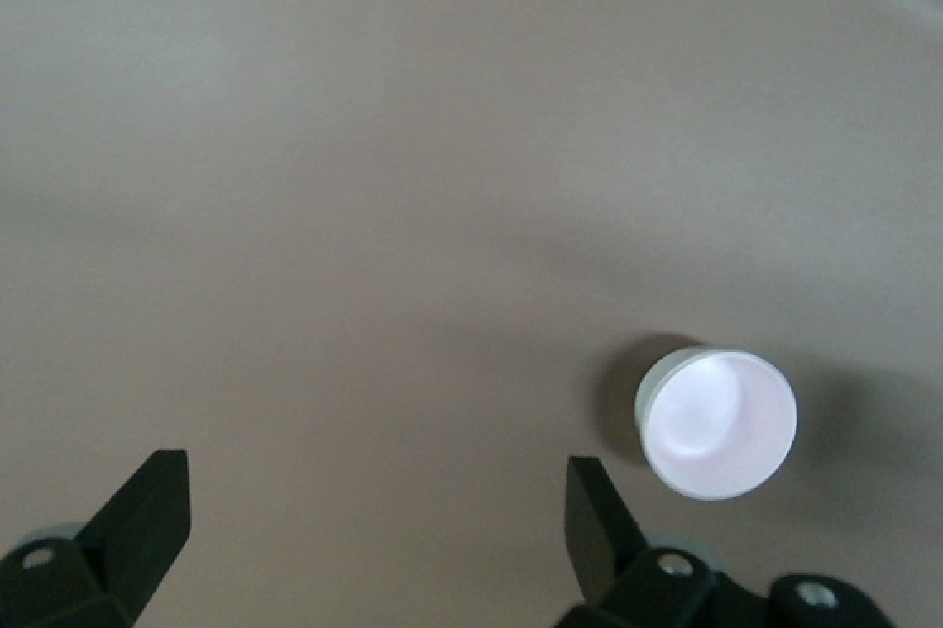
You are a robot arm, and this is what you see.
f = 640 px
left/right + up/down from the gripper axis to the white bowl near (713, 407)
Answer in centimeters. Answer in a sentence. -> The sideways and vertical offset from the gripper's axis to the white bowl near (713, 407) is 25.0 cm right and 9.7 cm down.
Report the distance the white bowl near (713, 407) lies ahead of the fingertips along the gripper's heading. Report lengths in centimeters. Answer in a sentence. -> Along the gripper's pointing direction, the white bowl near (713, 407) lies ahead of the fingertips by 34.9 cm.
